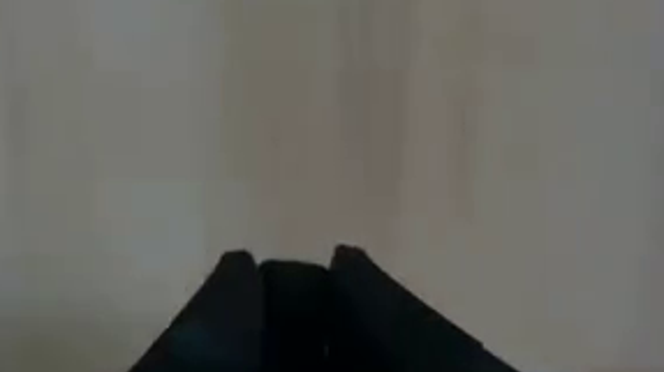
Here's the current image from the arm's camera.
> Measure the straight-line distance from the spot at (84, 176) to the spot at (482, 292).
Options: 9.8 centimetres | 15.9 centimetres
9.8 centimetres
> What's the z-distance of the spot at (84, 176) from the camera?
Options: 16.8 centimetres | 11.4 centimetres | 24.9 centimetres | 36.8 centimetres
16.8 centimetres
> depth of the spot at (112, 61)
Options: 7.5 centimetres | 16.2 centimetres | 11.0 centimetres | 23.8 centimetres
16.2 centimetres
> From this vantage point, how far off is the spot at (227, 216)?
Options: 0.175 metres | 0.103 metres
0.175 metres
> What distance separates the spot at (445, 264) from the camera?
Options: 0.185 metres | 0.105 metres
0.185 metres
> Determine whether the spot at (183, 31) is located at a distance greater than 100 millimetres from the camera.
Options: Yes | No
Yes
